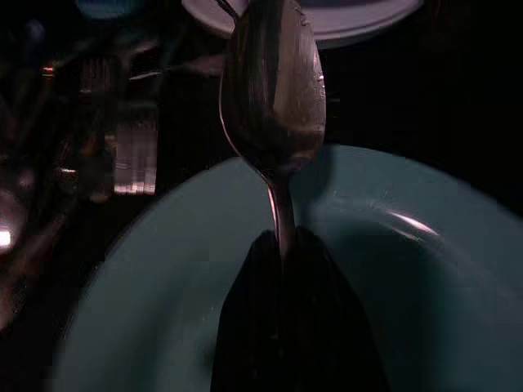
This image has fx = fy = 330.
Operator: Hey, which is nearer the camera, point <200, 216> or point <137, 182>?
Robot: point <200, 216>
Operator: I wonder if point <479, 228> is further away from the camera than point <299, 134>.
Robot: yes
Operator: Find the depth of point <203, 281>. A rough figure will do.
Robot: 15 cm
Operator: Which is nearer to the camera, would you say: point <24, 184> or point <303, 98>?
Robot: point <303, 98>
